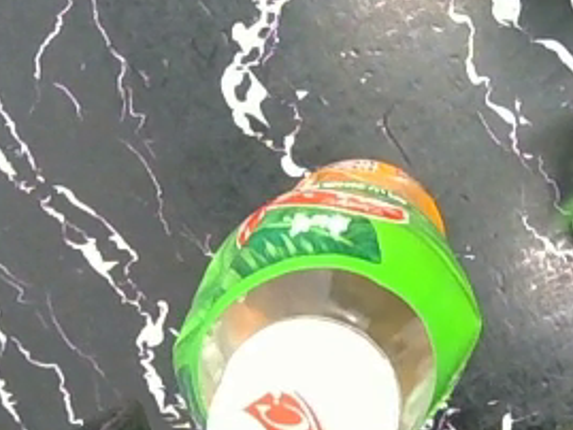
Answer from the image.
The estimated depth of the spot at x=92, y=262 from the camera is 35.8 centimetres.
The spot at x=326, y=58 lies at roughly 33.5 centimetres from the camera.
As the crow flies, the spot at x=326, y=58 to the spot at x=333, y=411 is 22.6 centimetres.
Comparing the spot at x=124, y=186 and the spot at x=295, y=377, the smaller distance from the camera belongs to the spot at x=295, y=377.
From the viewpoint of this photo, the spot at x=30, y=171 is 35.7 centimetres away.
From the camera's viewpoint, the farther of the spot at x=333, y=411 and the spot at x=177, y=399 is the spot at x=177, y=399.
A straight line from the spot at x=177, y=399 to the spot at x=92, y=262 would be 6.8 centimetres long.
